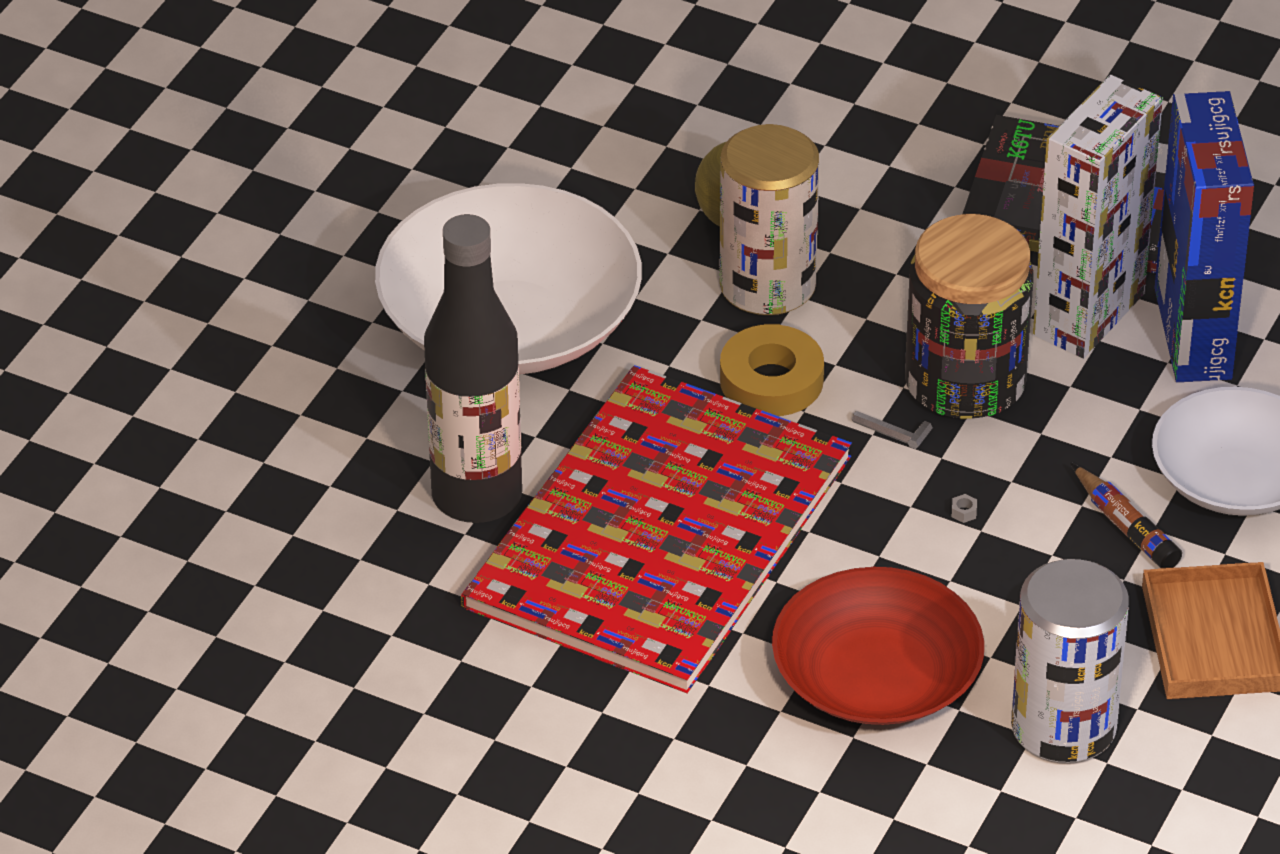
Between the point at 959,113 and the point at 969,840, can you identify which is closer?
the point at 969,840

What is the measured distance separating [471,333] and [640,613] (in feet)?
0.69

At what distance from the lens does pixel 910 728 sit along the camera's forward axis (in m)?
3.04

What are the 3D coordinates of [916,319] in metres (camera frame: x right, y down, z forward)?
(0.182, -0.071, 3.194)

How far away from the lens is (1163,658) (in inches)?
120.45

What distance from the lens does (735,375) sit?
3238 millimetres

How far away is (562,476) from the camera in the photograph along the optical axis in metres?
3.18

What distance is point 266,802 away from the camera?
9.833 feet

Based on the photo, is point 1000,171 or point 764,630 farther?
point 1000,171

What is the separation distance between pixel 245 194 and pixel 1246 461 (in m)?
0.73

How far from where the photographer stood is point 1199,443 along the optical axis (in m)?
3.21

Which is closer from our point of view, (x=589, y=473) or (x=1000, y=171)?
(x=589, y=473)

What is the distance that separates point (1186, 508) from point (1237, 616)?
0.10 metres

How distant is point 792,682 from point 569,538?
0.653 ft

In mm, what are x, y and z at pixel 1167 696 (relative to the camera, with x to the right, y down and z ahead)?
(332, 170, 3053)

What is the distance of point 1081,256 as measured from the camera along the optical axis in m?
3.21

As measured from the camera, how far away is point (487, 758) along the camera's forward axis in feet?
9.91
